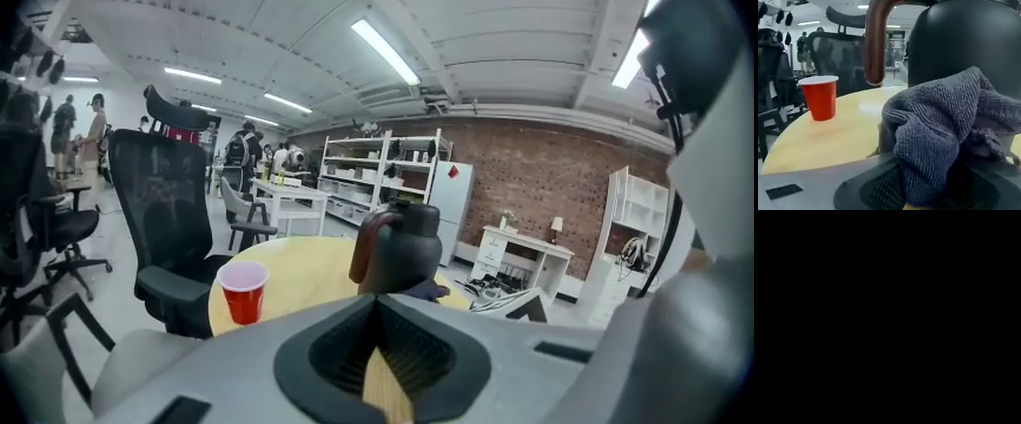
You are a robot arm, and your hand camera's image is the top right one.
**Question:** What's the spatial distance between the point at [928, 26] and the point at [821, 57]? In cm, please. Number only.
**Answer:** 88.6

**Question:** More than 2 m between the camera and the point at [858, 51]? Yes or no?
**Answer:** No

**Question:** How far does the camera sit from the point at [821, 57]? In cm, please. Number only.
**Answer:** 81.2

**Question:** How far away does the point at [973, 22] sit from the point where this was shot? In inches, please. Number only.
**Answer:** 2.6

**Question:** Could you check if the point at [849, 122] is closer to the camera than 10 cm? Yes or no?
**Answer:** No

